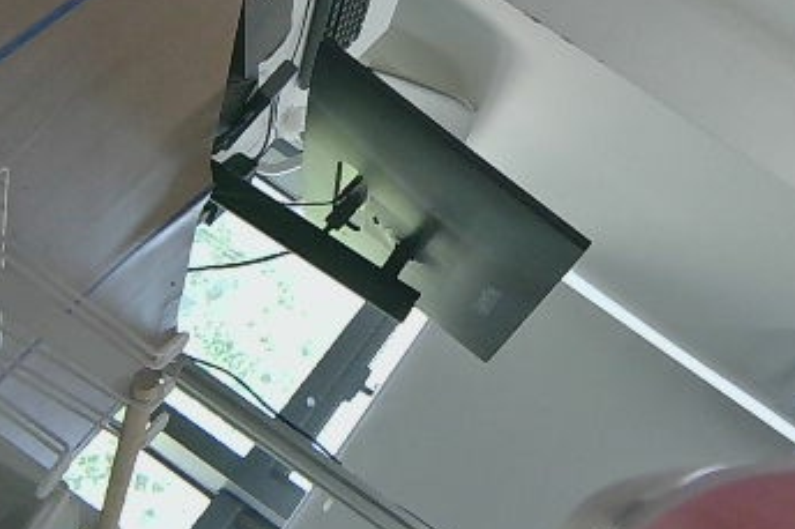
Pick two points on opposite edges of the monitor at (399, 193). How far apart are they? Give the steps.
Actual span ≈ 30.8 cm
Opposite edges: (308, 122), (537, 301)
Apparent span = √((537 − 308)² + (301 − 122)²) = 291 px
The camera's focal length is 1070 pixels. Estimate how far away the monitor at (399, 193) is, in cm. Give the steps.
Distance from the camera = focal length × actual span / apparent span = 1070 × 30.8 / 291 = 113.3 cm
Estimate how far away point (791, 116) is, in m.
2.42
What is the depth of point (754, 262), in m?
2.52
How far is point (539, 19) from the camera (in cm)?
240.4
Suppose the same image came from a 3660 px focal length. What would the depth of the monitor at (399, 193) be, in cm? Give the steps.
Distance from the camera = focal length × actual span / apparent span = 3660 × 30.8 / 291 = 387.4 cm
